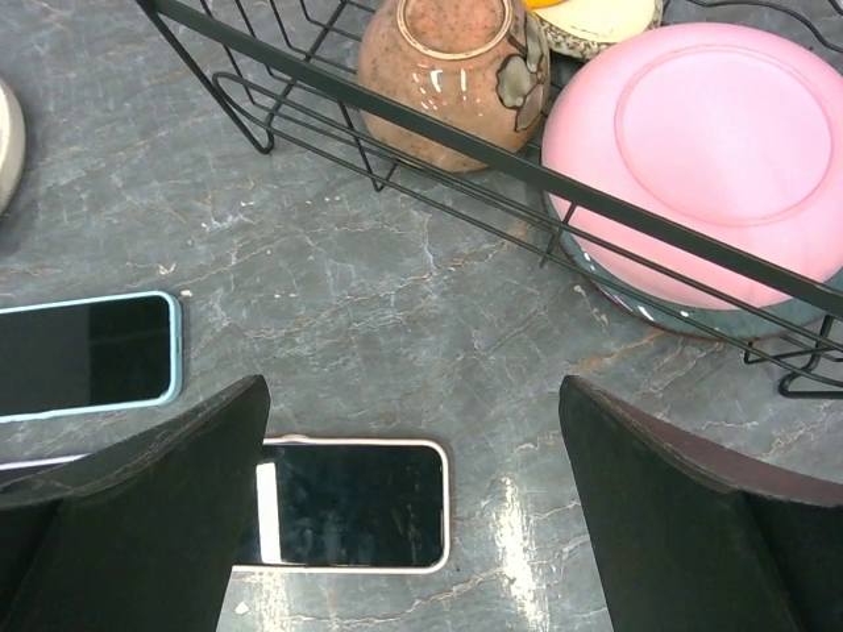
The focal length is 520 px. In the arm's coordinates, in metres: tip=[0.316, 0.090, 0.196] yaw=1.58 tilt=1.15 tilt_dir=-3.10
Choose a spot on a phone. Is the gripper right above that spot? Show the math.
Phone: pixel (100, 354)
Going straight down, the gripper lands at: (434, 429)
Gap right in the picture ≈ -0.217 m
Gap up in the picture ≈ 0.048 m
Picture right, in the arm's axes = (cos(yaw), sin(yaw)) = (cos(1.58), sin(1.58)) = (-0.009, 1.000)
Picture up, in the arm's axes = (-sin(yaw), cos(yaw)) = (-1.000, -0.009)
Move = gap right × picture right + gap up × picture up = -0.217 × (-0.009, 1.000) + 0.048 × (-1.000, -0.009) = (-0.046, -0.217) m
Goal = tip + move = (0.316, 0.090) + (-0.046, -0.217) = (0.270, -0.127) m
Length of the move = √((-0.046)² + (-0.217)²) = 0.222 m
Lined up (within 0.02 m)? 0.222 ≥ 0.02, so no
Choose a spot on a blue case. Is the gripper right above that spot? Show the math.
Blue case: pixel (174, 303)
Going straight down, the gripper lands at: (434, 429)
Gap right in the picture ≈ -0.170 m
Gap up in the picture ≈ 0.082 m
Picture right, in the arm's axes = (cos(yaw), sin(yaw)) = (cos(1.58), sin(1.58)) = (-0.009, 1.000)
Picture up, in the arm's axes = (-sin(yaw), cos(yaw)) = (-1.000, -0.009)
Move = gap right × picture right + gap up × picture up = -0.170 × (-0.009, 1.000) + 0.082 × (-1.000, -0.009) = (-0.080, -0.171) m
Goal = tip + move = (0.316, 0.090) + (-0.080, -0.171) = (0.236, -0.081) m
Length of the move = √((-0.080)² + (-0.171)²) = 0.189 m
Lined up (within 0.02 m)? 0.189 ≥ 0.02, so no
